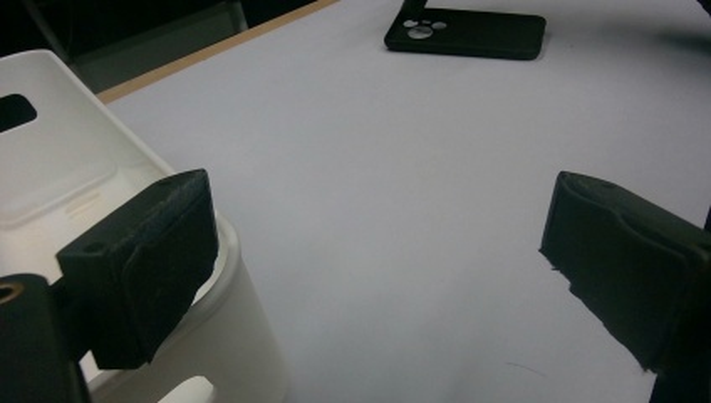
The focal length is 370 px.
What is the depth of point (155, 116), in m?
0.367
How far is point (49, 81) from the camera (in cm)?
25.1
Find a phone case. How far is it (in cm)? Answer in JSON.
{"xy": [468, 32], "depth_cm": 41.6}
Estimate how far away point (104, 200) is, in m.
0.268
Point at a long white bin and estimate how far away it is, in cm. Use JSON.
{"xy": [76, 168], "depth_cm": 28.3}
